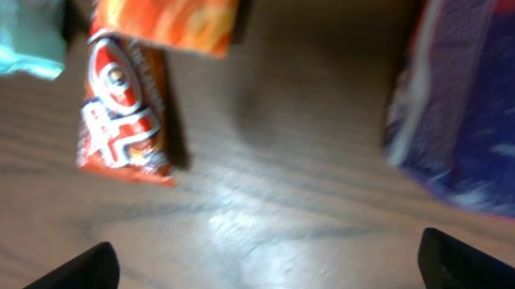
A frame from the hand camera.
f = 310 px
Someone wants to drag the orange packet at 179,16 to the teal packet at 14,43. Do they drag it right or left in the picture?
Answer:
left
Gripper should back off from the orange packet at 179,16. Down or up in the image?
Answer:
down
Is a 0.09 meters forward movement of the gripper going to undershoot the orange packet at 179,16 with the fingertips?
Answer:
No
